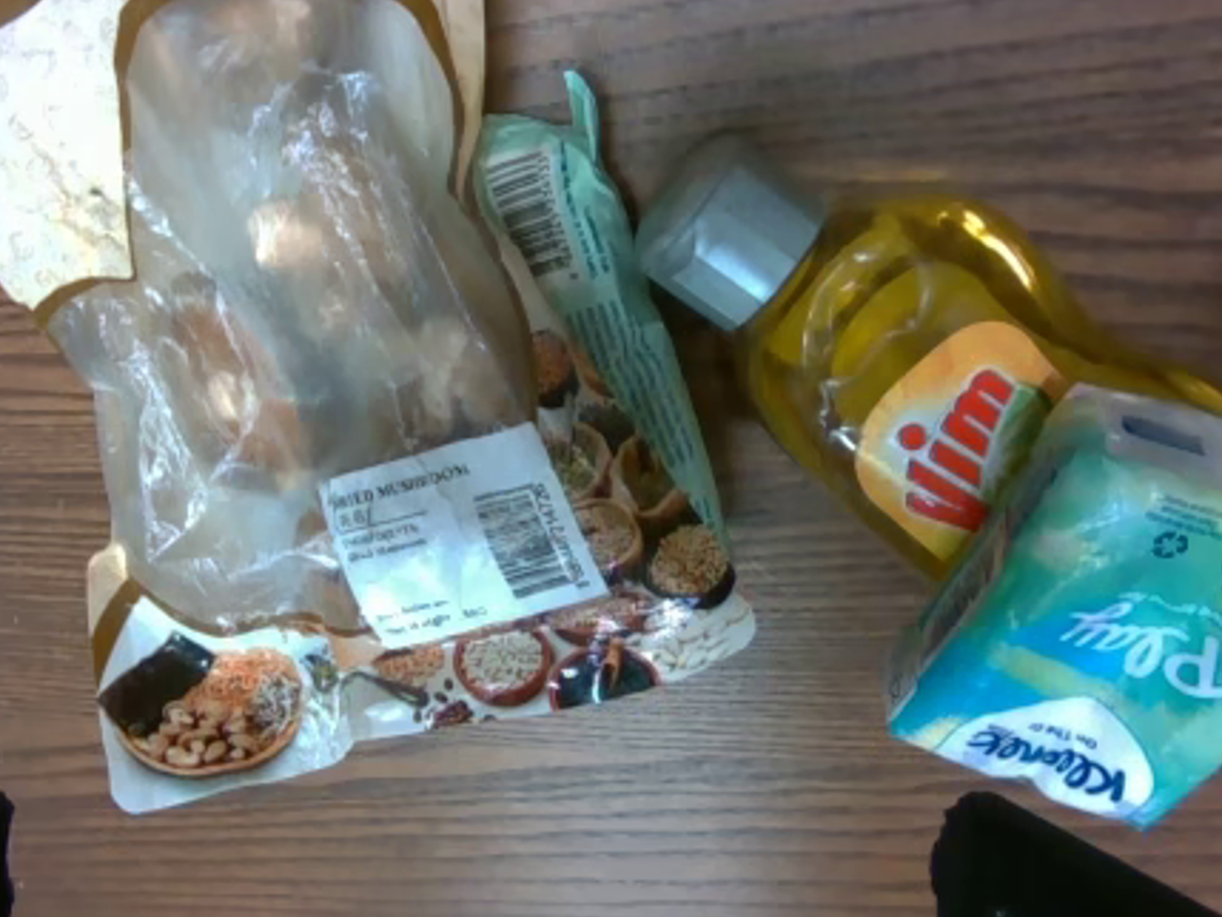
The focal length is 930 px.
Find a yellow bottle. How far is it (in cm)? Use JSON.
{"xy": [918, 340], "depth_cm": 16.4}
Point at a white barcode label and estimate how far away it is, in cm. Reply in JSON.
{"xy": [457, 531], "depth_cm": 17.6}
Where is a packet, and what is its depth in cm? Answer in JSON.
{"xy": [1183, 573], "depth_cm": 14.1}
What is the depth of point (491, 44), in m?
0.19
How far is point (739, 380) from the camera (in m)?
0.20
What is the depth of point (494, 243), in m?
0.17
